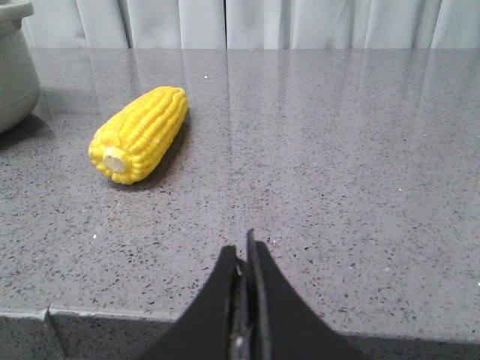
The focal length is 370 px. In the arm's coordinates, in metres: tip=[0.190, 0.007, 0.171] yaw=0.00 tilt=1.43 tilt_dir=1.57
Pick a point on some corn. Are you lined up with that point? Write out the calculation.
Corn: at (130, 144)
Going straight down, the gripper lands: below the picture
Offset right in the picture ≈ -0.082 m
Offset up in the picture ≈ 0.160 m
Picture right, in the arm's axes = (cos(yaw), sin(yaw)) = (cos(0.00), sin(0.00)) = (1.000, 0.000)
Picture up, in the arm's axes = (-sin(yaw), cos(yaw)) = (0.000, 1.000)
Move = offset right · picture right + offset up · picture up = -0.082 · (1.000, 0.000) + 0.160 · (0.000, 1.000) = (-0.082, 0.160) m
Target = tip + move = (0.190, 0.007) + (-0.082, 0.160) = (0.108, 0.167) m
Length of the move = √((-0.082)² + 0.160²) = 0.180 m
Lined up (within 0.02 m)? 0.180 ≥ 0.02, so no
